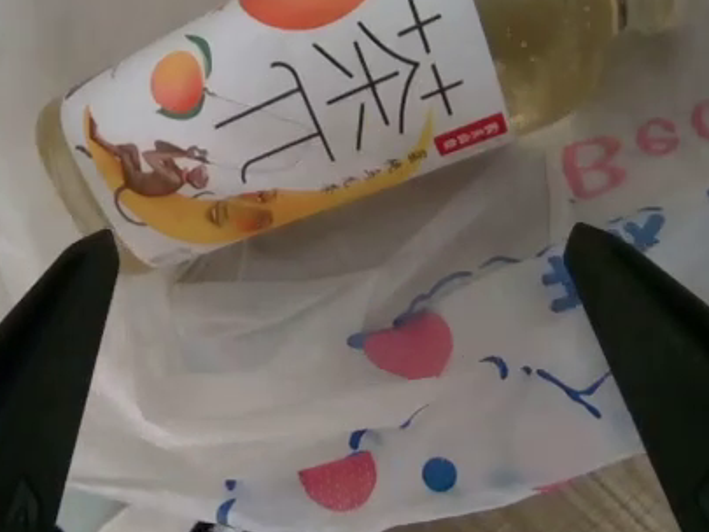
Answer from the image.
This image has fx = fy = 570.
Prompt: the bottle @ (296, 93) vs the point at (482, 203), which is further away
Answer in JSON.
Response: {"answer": "point at (482, 203)"}

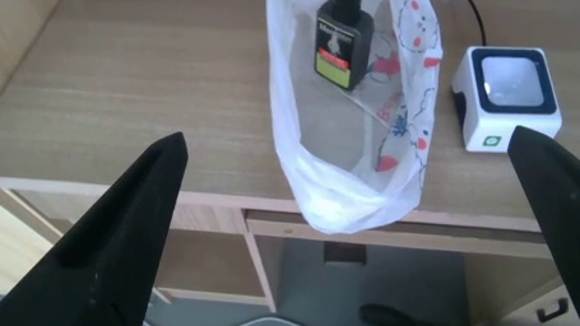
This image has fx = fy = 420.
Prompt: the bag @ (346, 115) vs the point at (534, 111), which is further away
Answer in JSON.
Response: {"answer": "bag @ (346, 115)"}

